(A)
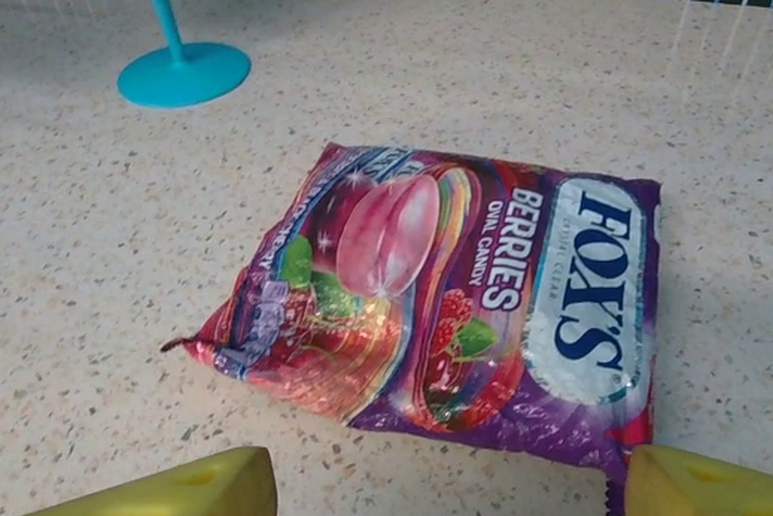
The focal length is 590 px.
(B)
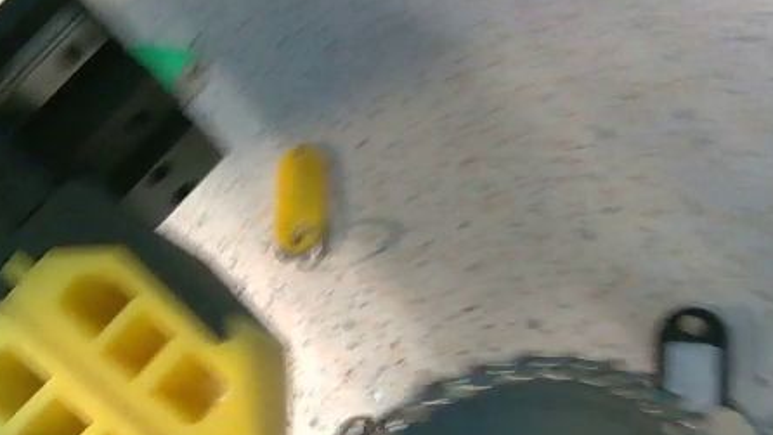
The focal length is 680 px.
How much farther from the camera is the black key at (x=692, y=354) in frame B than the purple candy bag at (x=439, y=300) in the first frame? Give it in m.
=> 0.029 metres.
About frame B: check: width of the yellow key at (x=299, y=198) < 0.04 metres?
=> Yes.
